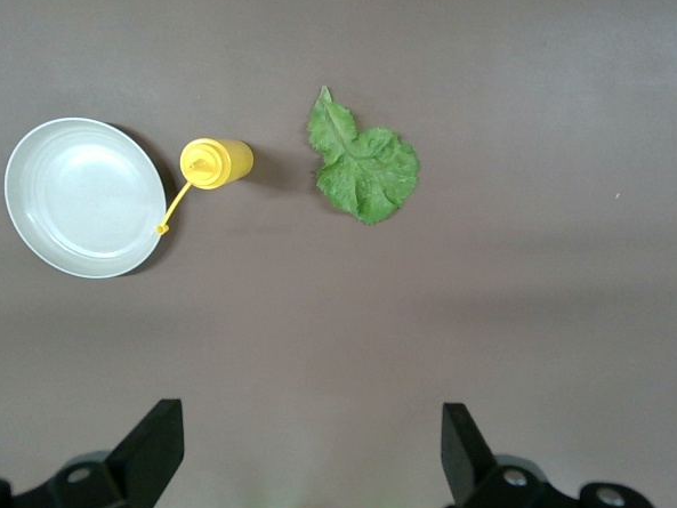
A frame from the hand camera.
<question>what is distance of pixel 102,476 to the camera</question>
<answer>0.108 m.</answer>
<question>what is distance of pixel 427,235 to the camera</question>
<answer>0.569 m.</answer>
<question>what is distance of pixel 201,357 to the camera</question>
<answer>0.621 m.</answer>
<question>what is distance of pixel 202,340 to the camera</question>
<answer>0.614 m.</answer>
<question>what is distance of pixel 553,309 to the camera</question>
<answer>0.588 m.</answer>
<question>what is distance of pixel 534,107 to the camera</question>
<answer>0.526 m.</answer>
